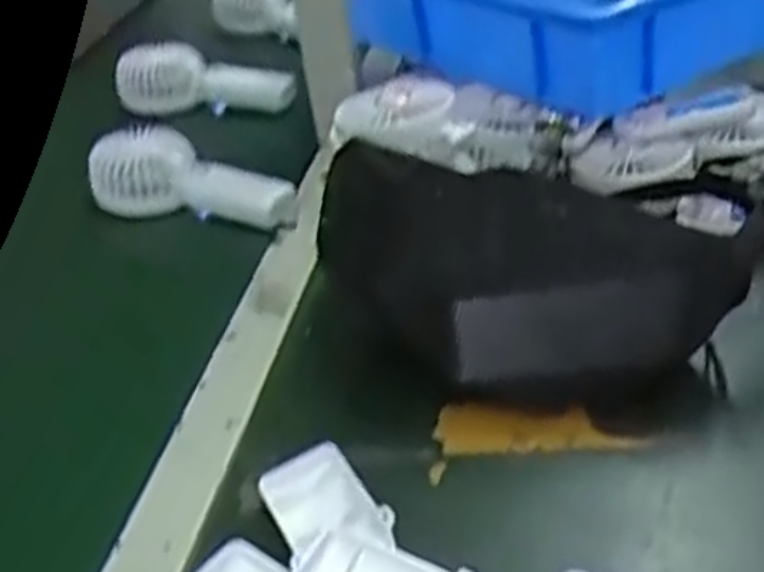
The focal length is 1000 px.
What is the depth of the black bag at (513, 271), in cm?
58.5
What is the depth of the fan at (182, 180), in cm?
82.8
